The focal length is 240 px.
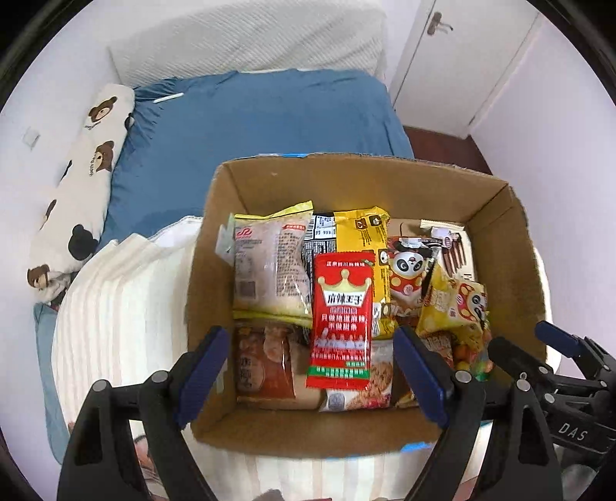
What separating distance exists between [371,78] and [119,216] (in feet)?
4.303

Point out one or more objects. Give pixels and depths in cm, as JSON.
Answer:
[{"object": "bed", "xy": [250, 116], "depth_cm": 78.5}]

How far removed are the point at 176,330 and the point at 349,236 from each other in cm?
21.4

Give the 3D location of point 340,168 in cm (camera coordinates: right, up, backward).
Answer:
(2.7, 8.6, -20.8)

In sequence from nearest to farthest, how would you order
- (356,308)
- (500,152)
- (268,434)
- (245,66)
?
(268,434), (356,308), (245,66), (500,152)

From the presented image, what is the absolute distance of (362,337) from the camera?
0.655 feet

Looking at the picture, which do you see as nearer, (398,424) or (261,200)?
(398,424)

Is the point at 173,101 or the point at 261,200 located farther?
the point at 173,101

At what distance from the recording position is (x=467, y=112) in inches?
48.32

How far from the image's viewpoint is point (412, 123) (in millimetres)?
1443

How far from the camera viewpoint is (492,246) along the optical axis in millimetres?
230

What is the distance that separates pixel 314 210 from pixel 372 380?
19.4 centimetres

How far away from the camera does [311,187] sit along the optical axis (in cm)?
23.4

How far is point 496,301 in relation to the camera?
0.220 m

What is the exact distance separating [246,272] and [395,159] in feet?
0.574

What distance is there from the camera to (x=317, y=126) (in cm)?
78.5

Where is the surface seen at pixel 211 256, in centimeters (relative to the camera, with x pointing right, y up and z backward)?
(-8.5, 0.3, -19.0)

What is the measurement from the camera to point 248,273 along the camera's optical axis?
0.217m
